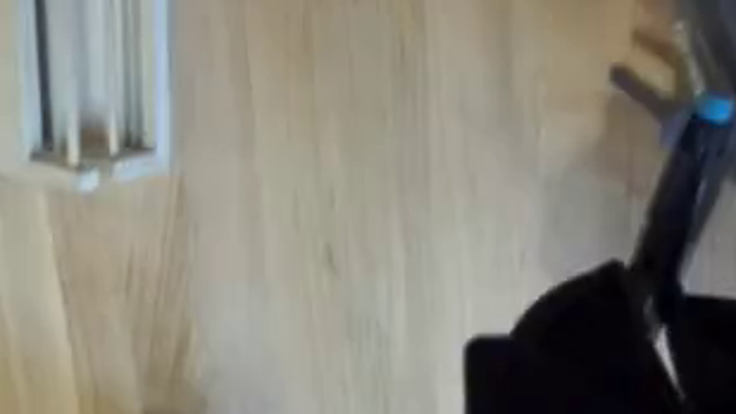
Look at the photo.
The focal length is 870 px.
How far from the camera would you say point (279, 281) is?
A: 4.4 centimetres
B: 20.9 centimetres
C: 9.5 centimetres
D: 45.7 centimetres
D
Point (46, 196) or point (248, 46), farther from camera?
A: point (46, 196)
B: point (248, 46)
A
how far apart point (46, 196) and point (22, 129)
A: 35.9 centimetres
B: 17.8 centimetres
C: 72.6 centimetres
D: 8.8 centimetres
D
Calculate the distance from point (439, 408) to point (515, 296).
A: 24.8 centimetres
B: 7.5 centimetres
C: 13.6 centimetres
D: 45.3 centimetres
B
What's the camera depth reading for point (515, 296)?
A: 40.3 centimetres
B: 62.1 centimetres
A
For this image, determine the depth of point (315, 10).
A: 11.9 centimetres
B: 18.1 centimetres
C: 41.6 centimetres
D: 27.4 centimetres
C
